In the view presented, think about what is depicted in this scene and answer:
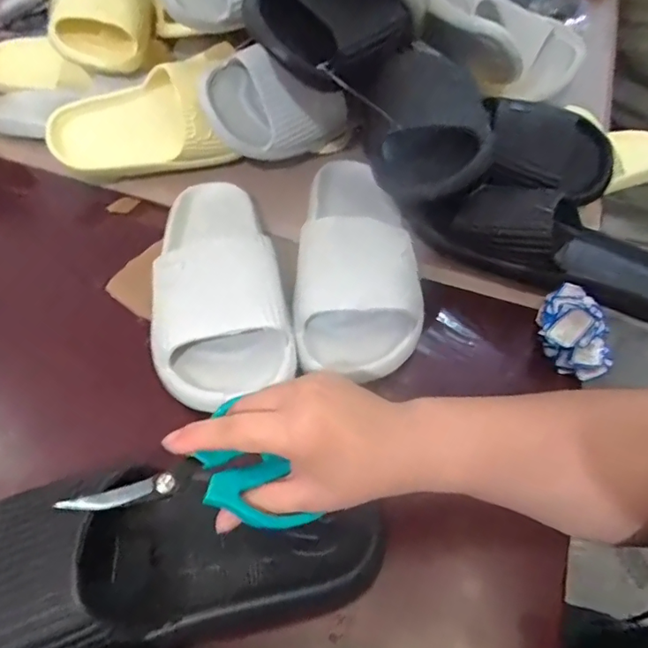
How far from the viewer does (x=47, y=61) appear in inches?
26.64

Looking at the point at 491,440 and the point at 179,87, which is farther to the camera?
the point at 179,87

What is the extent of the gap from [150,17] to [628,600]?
33.91 inches

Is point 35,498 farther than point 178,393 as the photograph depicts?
No

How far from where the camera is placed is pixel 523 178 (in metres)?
0.488

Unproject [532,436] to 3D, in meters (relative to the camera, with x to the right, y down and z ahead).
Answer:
(0.125, 0.067, 0.310)

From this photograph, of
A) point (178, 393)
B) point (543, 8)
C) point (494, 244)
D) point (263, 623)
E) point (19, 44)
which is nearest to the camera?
point (263, 623)

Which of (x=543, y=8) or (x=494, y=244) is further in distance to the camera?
(x=543, y=8)

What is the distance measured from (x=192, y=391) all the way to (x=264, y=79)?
1.048ft

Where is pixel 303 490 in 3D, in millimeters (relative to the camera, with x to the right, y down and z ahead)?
(-11, 91, 283)

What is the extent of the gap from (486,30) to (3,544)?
57.0 centimetres

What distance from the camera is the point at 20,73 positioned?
68.5 centimetres

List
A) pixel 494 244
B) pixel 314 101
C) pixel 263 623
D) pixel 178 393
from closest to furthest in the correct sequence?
pixel 263 623 → pixel 178 393 → pixel 494 244 → pixel 314 101

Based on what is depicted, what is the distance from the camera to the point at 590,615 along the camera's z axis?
0.471 m

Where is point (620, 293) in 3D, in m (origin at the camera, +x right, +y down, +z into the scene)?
(0.252, -0.026, 0.439)

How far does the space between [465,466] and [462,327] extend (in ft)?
0.567

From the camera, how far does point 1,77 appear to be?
0.689 meters

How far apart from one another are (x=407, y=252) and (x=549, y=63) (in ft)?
1.370

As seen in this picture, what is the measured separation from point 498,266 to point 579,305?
78 mm

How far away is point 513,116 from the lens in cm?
48.5

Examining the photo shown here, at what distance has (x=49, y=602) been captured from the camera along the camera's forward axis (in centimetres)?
25.0

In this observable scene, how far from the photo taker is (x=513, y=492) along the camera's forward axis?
0.307 meters

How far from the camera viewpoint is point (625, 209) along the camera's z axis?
3.649 feet
